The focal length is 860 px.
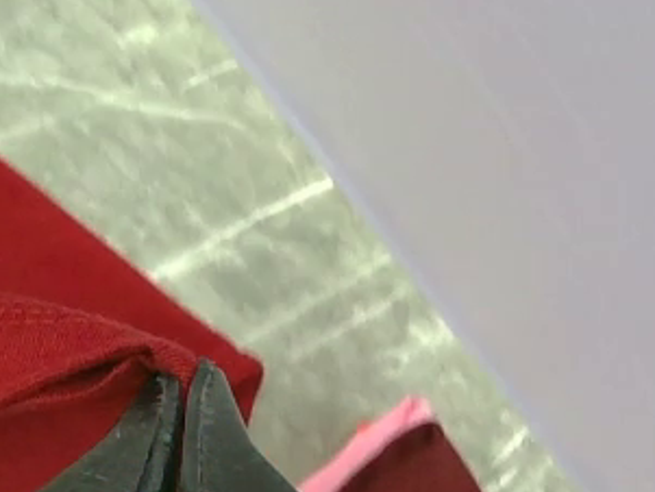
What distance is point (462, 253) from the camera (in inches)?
15.28

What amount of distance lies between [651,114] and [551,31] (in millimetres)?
41

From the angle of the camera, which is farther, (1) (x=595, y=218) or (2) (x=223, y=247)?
(2) (x=223, y=247)

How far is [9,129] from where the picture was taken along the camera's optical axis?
1.038ft

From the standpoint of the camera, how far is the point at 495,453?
425 mm

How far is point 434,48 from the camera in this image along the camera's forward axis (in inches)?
12.65

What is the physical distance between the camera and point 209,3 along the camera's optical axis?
369mm

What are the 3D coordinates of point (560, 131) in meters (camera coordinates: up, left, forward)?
(0.040, -0.081, 0.315)

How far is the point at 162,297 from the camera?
1.090ft

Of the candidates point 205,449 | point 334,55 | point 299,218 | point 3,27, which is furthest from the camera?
point 299,218

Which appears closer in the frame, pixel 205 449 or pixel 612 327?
pixel 205 449

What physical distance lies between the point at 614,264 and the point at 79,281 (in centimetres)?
20.4

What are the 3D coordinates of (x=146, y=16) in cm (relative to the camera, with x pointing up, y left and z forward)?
(9.6, 7.6, 35.6)

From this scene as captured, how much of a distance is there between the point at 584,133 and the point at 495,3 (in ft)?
0.182

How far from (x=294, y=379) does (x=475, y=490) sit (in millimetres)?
87

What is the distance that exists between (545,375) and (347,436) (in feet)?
0.330

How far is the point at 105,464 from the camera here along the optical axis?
0.095m

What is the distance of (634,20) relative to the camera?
271mm

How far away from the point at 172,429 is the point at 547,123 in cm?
23.7

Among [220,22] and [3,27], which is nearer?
[3,27]

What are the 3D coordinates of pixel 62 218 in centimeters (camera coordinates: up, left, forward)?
(1.0, 10.0, 31.5)

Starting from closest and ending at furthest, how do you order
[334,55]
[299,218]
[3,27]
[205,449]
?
[205,449], [3,27], [334,55], [299,218]

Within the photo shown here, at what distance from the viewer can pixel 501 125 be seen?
0.328 meters
